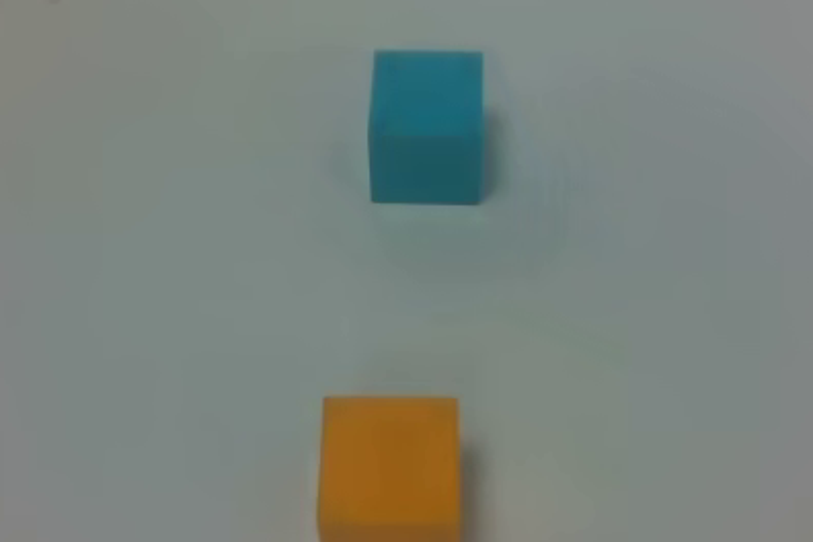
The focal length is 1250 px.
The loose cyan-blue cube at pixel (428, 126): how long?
4.9 cm.
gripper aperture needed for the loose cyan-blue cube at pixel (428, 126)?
3.5 cm.
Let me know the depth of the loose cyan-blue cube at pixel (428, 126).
38.8 cm.
